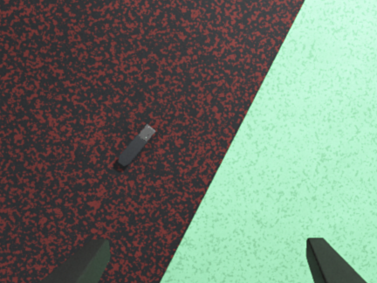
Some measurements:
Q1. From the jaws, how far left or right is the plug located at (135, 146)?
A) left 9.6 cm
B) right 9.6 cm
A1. A

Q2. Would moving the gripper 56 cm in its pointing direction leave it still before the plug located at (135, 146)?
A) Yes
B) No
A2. B

